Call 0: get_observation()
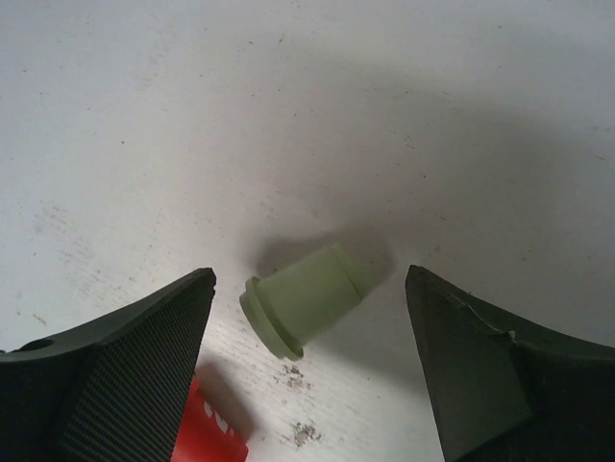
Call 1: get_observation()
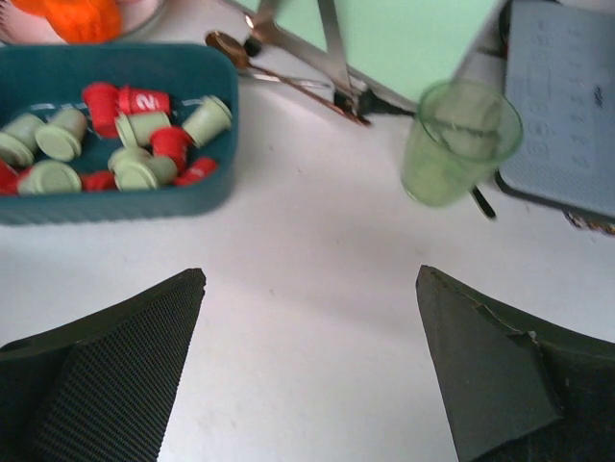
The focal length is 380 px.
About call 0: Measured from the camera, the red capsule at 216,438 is 6.0 inches away.
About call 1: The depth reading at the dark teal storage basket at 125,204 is 11.6 inches.
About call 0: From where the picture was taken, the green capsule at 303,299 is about 5.4 inches away.
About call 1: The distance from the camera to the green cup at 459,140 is 13.5 inches.
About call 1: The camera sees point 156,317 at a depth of 4.3 inches.
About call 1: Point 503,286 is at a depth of 12.9 inches.
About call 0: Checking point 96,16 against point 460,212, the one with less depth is point 460,212.
